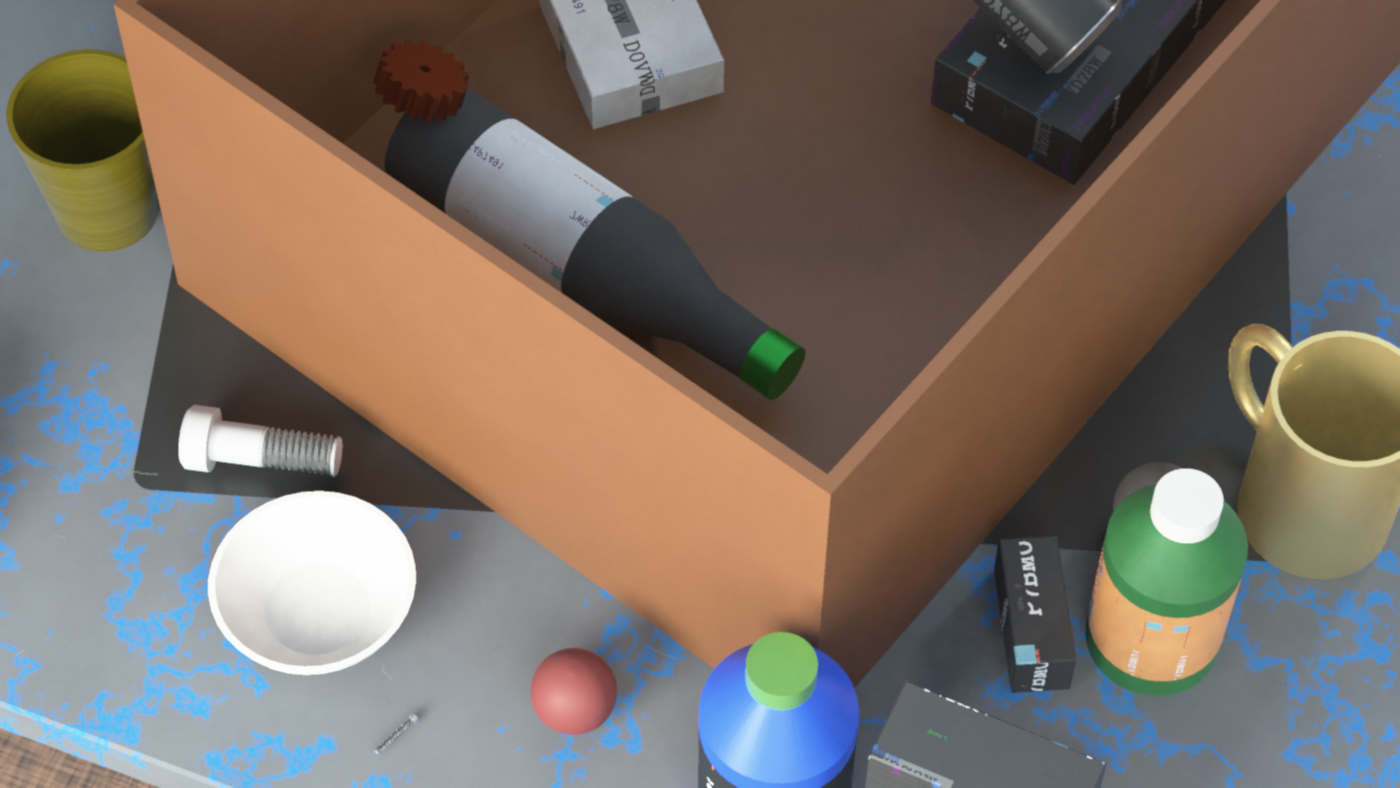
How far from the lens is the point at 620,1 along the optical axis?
167.6cm

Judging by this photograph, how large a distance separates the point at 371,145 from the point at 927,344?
30.6 centimetres

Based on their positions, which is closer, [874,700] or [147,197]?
[874,700]

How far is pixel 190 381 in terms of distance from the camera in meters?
1.59

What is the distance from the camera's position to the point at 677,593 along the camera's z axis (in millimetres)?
1472

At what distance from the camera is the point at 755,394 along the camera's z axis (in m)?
1.58

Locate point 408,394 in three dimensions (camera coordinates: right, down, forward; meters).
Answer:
(-0.137, 0.000, 1.519)

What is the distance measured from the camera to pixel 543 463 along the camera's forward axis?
1470 millimetres

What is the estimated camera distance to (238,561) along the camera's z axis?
4.961ft

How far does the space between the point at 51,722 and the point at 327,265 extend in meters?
0.25

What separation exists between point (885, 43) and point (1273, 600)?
0.37 metres

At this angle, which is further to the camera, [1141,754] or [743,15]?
[743,15]

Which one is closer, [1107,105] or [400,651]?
[400,651]

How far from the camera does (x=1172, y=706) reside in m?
1.50

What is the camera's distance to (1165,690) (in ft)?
4.91

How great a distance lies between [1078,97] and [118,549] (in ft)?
1.73

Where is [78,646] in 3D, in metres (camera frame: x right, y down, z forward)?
(-0.290, 0.118, 1.510)
